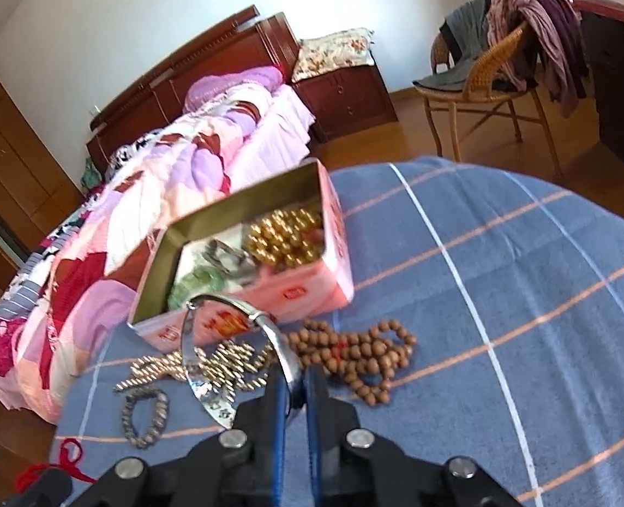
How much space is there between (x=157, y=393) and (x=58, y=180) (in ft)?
12.20

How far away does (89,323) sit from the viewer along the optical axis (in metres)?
0.56

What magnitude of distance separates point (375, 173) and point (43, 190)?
11.862 ft

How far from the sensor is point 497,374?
0.517ft

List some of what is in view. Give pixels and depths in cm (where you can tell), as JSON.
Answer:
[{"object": "silver bangle", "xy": [196, 370]}, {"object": "blue checked tablecloth", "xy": [518, 299], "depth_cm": 18.1}]

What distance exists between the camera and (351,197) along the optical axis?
0.34m

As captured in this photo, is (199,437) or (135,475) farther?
(199,437)

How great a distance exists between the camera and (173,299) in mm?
323

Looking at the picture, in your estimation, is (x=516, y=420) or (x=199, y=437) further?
(x=199, y=437)

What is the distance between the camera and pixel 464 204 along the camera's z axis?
0.853 ft

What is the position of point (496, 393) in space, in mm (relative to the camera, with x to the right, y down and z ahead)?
(101, 72, 150)

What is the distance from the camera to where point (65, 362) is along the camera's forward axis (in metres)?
0.57

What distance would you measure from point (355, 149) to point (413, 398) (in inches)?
74.63

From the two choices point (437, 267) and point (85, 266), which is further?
point (85, 266)

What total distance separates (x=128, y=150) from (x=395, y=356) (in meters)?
2.45

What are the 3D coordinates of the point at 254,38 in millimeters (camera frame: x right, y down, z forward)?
(-347, -1436, 1864)

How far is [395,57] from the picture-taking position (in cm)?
202.3

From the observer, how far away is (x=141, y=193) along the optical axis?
2.915ft
